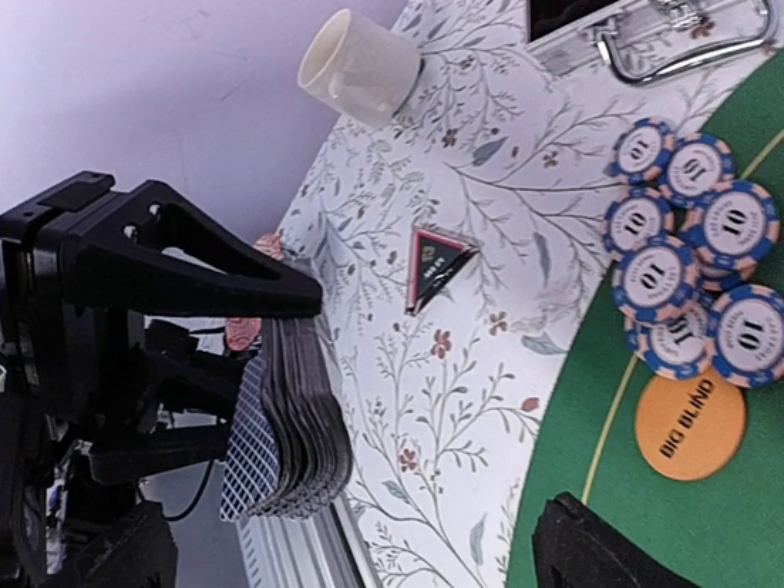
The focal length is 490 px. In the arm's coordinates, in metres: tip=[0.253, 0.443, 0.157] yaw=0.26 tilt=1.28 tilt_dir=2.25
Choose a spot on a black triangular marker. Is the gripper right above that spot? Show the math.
Black triangular marker: at (438, 255)
Where the gripper would land: (634, 517)
Offset right in the image: about -0.083 m
Offset up in the image: about 0.189 m
Image right, in the arm's axes = (cos(yaw), sin(yaw)) = (cos(0.26), sin(0.26)) = (0.966, 0.257)
Image up, in the arm's axes = (-sin(yaw), cos(yaw)) = (-0.257, 0.966)
Move = offset right * image right + offset up * image up = -0.083 * (0.966, 0.257) + 0.189 * (-0.257, 0.966) = (-0.129, 0.161) m
Target = tip + move = (0.253, 0.443) + (-0.129, 0.161) = (0.124, 0.604) m
Length of the move = sqrt((-0.129)^2 + 0.161^2) = 0.206 m
Lined up (within 0.02 m)? 0.206 >= 0.02, so no
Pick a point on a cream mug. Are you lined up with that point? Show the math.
Cream mug: at (360, 69)
Where the gripper would land: (634, 517)
Offset right in the image: about -0.082 m
Offset up in the image: about 0.377 m
Image right, in the arm's axes = (cos(yaw), sin(yaw)) = (cos(0.26), sin(0.26)) = (0.966, 0.257)
Image up, in the arm's axes = (-sin(yaw), cos(yaw)) = (-0.257, 0.966)
Move = offset right * image right + offset up * image up = -0.082 * (0.966, 0.257) + 0.377 * (-0.257, 0.966) = (-0.176, 0.343) m
Target = tip + move = (0.253, 0.443) + (-0.176, 0.343) = (0.077, 0.786) m
Length of the move = sqrt((-0.176)^2 + 0.343^2) = 0.386 m
Lined up (within 0.02 m)? 0.386 >= 0.02, so no
